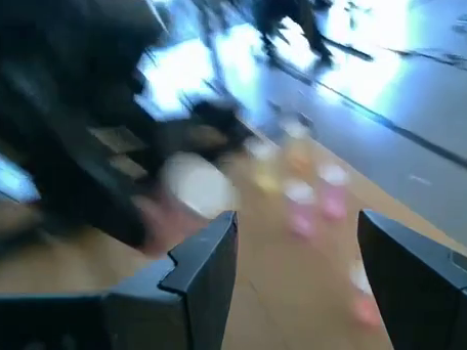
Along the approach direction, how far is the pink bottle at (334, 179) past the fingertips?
It's 21.2 centimeters.
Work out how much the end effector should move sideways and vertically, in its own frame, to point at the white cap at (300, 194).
To line the gripper up with the white cap at (300, 194) in its own frame, it should move 1.6 centimeters to the right and 8.4 centimeters down.
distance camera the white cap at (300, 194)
32.2 centimeters or so.
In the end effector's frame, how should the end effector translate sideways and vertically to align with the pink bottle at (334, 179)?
Shift 5.1 centimeters to the right and 7.5 centimeters down.
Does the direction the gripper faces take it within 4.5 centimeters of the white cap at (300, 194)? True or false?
False.
